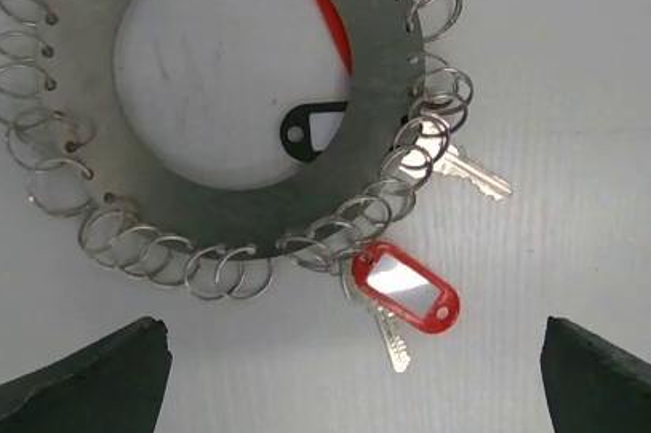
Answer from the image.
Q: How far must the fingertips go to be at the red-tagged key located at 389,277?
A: 10.1 cm
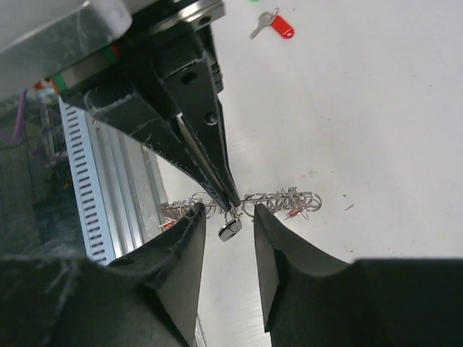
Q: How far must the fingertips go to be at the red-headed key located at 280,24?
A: 39.2 cm
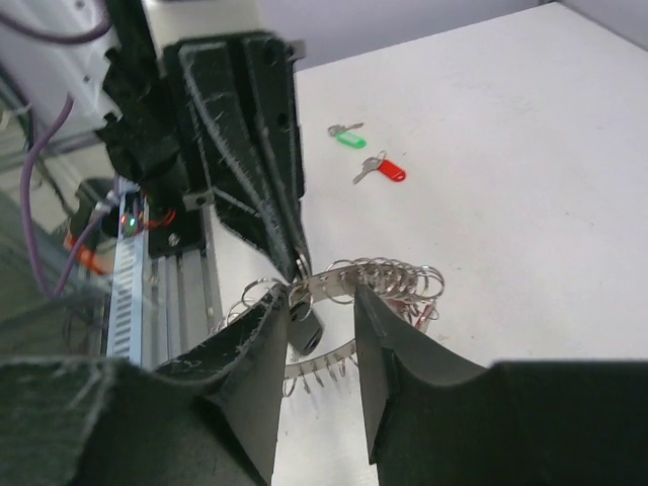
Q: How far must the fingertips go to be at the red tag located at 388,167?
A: 39.5 cm
